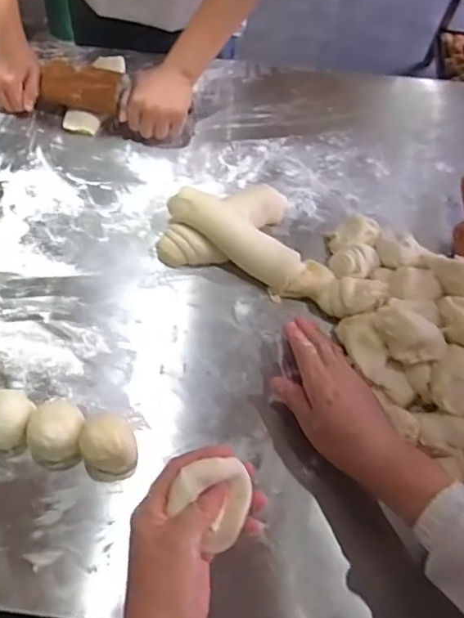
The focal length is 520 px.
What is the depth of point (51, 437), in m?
0.481
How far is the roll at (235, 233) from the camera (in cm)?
63.6
